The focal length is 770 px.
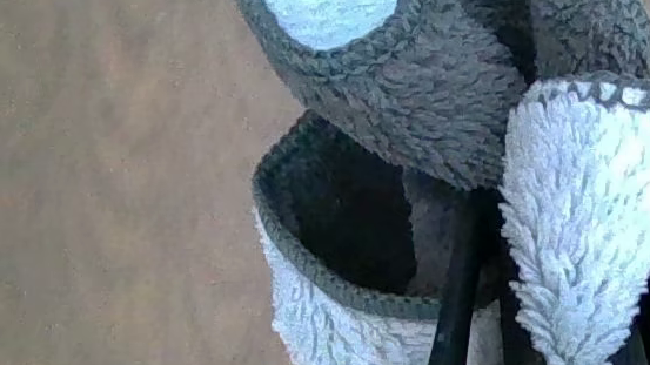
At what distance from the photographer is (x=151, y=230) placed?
23.1 centimetres

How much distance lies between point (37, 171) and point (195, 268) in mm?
51

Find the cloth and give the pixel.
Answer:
(598, 187)

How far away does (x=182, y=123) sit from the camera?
9.08 inches

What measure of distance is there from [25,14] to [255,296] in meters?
0.10

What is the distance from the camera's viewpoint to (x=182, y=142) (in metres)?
0.23

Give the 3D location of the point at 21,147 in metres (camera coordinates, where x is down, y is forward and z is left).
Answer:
(-0.009, 0.236, 0.082)

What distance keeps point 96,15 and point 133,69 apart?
18 mm

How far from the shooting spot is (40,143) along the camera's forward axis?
23.5cm

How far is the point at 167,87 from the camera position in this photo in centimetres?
23.1

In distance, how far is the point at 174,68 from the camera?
0.757 feet

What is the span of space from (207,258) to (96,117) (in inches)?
1.95

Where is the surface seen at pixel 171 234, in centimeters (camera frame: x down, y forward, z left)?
(1.5, 23.1, 4.2)

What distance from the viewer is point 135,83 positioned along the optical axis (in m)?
0.23

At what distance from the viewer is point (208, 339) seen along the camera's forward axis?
0.750 ft
